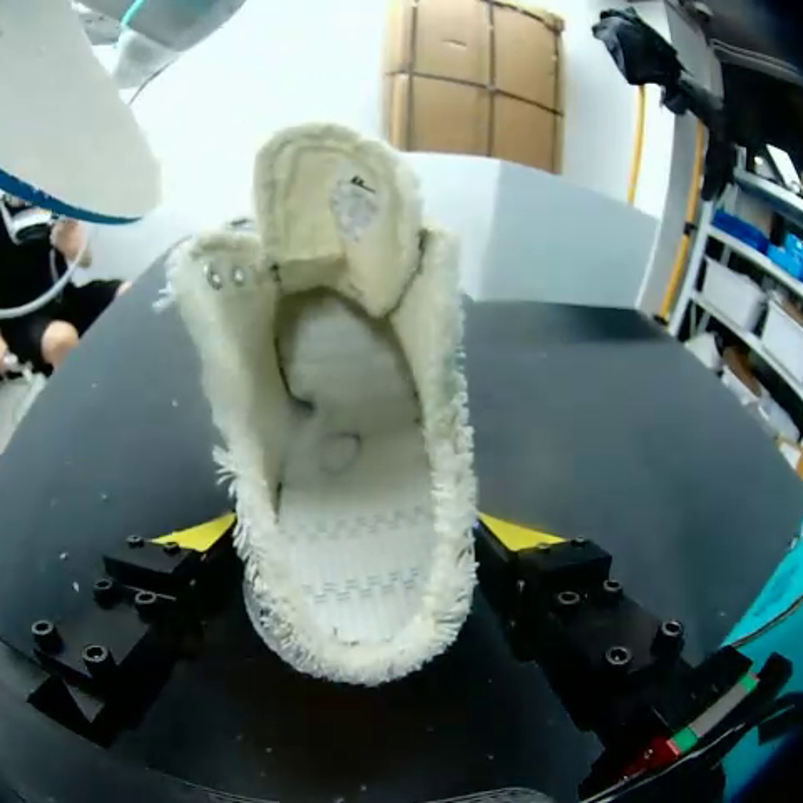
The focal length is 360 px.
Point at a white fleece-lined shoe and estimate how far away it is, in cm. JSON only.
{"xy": [335, 467], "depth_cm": 12.4}
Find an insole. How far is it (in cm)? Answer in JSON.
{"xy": [353, 502], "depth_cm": 11.3}
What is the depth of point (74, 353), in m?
0.23
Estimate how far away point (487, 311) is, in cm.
30.6
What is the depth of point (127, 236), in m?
1.23
